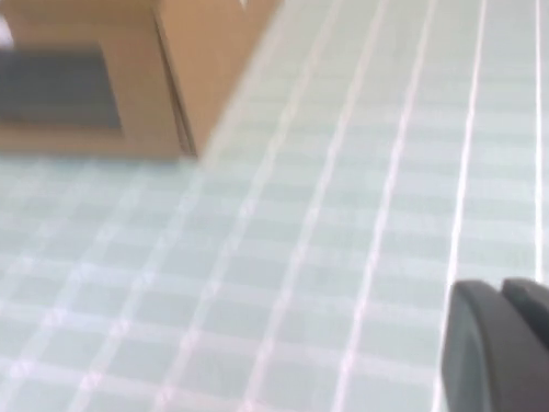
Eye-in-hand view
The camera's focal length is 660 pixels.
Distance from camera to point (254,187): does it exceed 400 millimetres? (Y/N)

Y.

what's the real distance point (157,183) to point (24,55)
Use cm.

Around 13.9 centimetres.

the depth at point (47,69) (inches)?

Around 19.8 inches.

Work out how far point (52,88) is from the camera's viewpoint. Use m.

Around 0.515 metres.

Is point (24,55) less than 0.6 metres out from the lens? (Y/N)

Y.

